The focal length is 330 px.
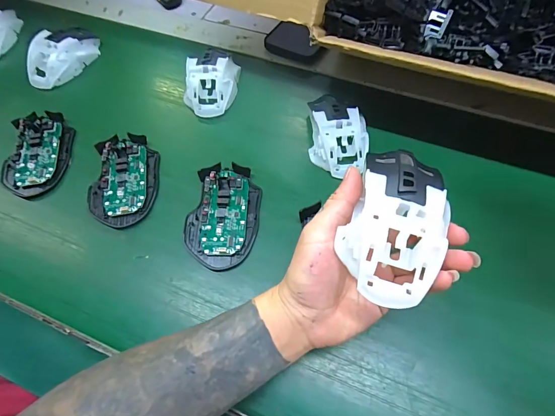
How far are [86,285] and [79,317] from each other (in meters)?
0.029

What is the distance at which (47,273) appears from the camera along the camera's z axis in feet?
1.112

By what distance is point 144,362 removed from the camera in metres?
0.237

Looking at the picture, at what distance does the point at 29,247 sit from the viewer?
35.6 cm

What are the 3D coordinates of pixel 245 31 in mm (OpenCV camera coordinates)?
(-48, -265, 501)

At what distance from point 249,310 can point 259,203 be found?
140mm

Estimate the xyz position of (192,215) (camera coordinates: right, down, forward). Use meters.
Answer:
(-0.091, 0.008, 0.356)

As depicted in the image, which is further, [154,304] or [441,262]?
[154,304]

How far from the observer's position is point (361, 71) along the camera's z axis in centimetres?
44.7

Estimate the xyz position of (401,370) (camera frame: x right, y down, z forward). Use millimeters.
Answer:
(105, 138, 283)

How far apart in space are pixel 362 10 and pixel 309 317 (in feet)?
0.933

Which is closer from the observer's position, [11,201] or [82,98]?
[11,201]

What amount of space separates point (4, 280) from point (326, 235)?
341 mm

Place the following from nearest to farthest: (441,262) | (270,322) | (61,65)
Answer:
(441,262), (270,322), (61,65)

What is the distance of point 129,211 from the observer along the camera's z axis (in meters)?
0.357

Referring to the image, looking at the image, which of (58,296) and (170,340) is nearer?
(170,340)

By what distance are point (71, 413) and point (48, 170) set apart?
28.4 centimetres

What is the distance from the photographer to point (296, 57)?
46.3 centimetres

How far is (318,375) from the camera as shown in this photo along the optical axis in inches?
11.17

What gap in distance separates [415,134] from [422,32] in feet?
0.701

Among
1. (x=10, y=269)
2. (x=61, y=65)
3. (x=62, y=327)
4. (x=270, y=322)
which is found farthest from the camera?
(x=61, y=65)

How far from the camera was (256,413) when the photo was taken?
27.6 cm

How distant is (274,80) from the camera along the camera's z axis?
47.5 cm
